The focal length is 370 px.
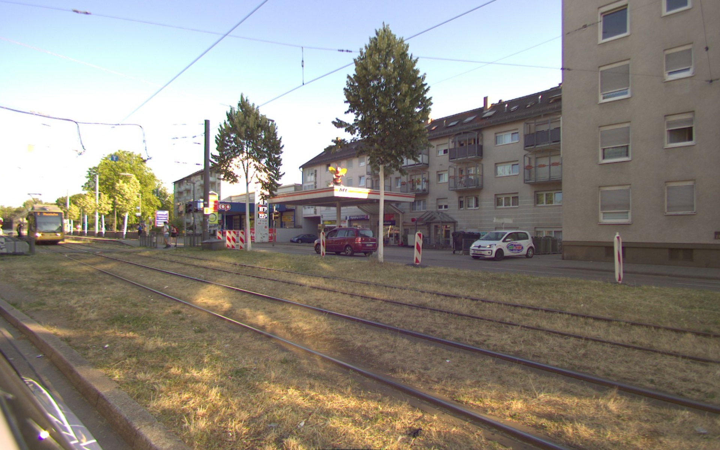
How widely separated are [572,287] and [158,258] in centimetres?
1826

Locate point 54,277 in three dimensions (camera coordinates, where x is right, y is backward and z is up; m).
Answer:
(-8.43, -10.51, -1.47)

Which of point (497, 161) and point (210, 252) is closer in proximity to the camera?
point (210, 252)

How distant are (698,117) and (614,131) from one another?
9.19ft

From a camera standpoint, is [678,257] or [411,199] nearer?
[678,257]

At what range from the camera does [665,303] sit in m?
6.74

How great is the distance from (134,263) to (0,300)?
9133mm

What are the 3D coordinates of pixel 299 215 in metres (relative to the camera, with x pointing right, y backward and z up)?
(-8.88, -60.89, 1.36)

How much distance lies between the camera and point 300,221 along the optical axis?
60913 millimetres

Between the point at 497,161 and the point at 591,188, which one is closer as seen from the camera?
the point at 591,188

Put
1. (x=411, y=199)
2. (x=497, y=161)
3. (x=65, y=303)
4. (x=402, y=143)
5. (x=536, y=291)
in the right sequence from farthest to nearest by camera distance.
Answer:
(x=411, y=199) → (x=497, y=161) → (x=402, y=143) → (x=536, y=291) → (x=65, y=303)

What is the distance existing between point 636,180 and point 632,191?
0.45m

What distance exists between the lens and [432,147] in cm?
1386

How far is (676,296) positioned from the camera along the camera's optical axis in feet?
24.1

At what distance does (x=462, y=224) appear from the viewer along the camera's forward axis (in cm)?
3875

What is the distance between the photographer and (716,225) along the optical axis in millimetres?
14376

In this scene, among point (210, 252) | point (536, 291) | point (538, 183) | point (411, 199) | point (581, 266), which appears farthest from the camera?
point (411, 199)

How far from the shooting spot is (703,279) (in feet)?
37.8

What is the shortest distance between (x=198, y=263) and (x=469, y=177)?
29518mm

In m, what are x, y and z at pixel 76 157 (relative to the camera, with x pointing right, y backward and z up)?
(-15.76, -21.22, 3.65)

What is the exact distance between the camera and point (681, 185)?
49.9 feet

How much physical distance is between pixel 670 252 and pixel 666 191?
2484mm

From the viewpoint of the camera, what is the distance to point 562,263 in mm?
16680
